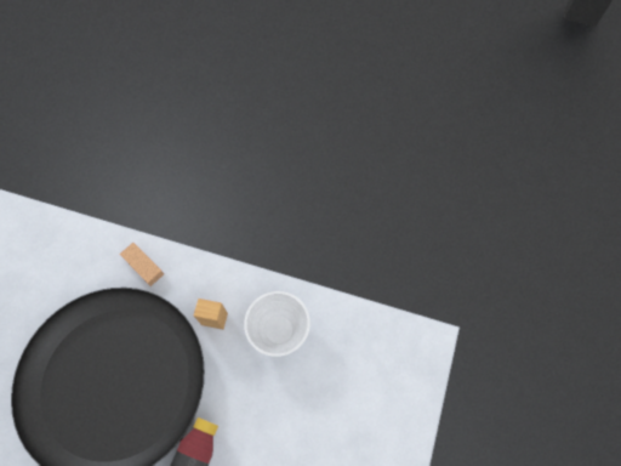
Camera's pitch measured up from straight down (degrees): 23
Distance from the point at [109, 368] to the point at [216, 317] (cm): 17.3
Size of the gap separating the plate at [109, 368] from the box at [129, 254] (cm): 1.6
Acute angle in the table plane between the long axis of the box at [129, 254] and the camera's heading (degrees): 44
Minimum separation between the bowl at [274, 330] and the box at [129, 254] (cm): 15.2
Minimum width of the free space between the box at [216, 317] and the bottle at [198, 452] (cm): 12.2
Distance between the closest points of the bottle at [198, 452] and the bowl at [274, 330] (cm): 10.7
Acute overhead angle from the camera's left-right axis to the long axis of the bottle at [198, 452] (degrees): 69
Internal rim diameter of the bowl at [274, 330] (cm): 8.3
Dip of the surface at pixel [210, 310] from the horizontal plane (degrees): 0
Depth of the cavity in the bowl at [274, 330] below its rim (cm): 4.1
